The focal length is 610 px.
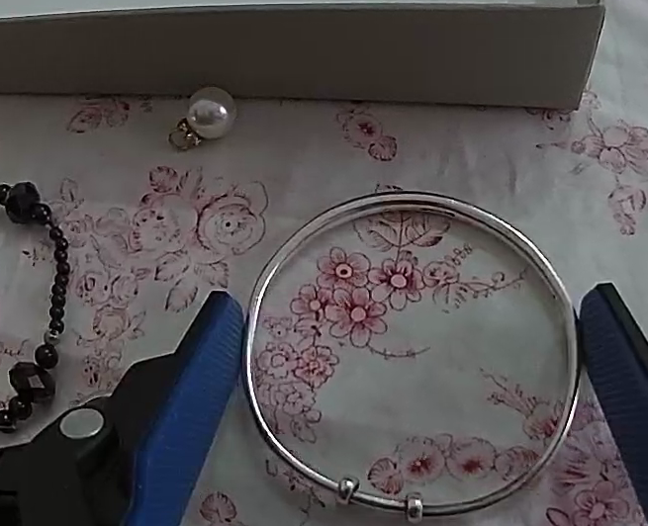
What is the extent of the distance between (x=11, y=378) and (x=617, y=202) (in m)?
0.15

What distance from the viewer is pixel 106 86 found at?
0.533 ft

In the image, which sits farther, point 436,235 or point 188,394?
point 436,235

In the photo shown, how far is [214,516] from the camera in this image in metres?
0.12

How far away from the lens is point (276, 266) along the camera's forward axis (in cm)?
13.8

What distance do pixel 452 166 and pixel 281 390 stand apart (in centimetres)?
6.6

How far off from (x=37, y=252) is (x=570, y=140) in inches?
5.53

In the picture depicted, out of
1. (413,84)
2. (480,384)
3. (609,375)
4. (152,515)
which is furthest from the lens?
(413,84)

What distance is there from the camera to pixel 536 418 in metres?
0.11

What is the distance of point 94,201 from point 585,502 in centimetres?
13.5

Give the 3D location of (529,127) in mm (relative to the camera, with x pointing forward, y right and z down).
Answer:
(144, 51, -33)

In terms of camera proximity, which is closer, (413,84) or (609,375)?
(609,375)

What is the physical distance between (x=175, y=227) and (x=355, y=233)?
1.75 inches

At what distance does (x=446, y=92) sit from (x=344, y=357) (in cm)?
6.8

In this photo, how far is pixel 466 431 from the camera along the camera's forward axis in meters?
0.12

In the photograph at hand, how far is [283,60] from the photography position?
14.1cm

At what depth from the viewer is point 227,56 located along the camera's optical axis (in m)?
0.14

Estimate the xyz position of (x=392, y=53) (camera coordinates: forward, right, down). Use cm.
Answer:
(13.3, 1.5, -4.8)

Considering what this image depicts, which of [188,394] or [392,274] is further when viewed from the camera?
[392,274]

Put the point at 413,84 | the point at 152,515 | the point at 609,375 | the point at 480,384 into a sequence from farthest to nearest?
the point at 413,84 > the point at 480,384 > the point at 609,375 > the point at 152,515

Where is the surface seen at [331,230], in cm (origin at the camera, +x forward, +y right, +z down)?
(14.0, 0.2, -0.7)

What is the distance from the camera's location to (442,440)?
0.379ft

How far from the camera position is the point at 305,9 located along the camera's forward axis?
124mm
